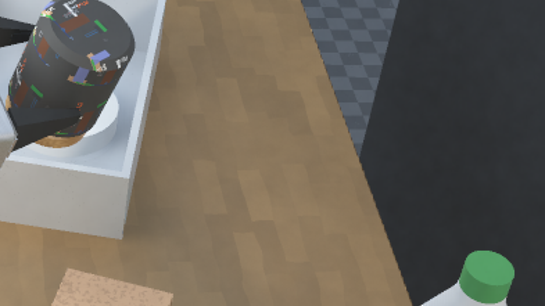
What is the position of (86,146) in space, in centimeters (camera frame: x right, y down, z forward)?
(-18.1, -0.7, 132.4)

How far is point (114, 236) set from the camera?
1251 mm

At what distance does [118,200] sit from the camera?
4.012ft

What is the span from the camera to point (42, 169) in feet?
3.953

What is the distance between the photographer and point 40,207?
123.3 centimetres

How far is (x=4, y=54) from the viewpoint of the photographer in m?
1.436

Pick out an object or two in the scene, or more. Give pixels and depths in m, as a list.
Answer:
- jar (72, 63): 1.013 m

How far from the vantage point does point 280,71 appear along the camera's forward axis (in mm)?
1494

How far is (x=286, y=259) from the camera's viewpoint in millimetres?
1267

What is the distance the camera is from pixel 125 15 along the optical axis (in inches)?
57.02
